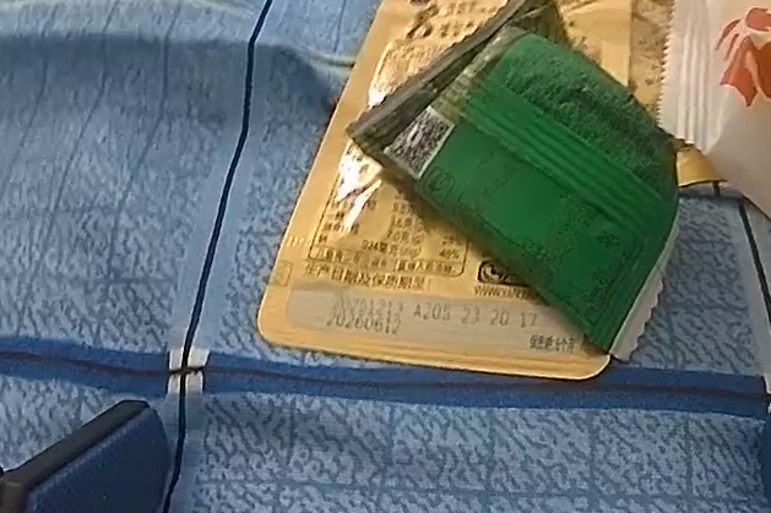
**Question:** If the green sachet at (537, 180) should be pushed away from the flat gold packet at (341, 217), do the fingers go on its right or left side in the camera image?
A: right B: left
**Answer:** B: left

**Question:** If this image were rotated 180 degrees, on which side of the flat gold packet at (341, 217) would the green sachet at (537, 180) be, right or left?
A: right B: left
**Answer:** B: left

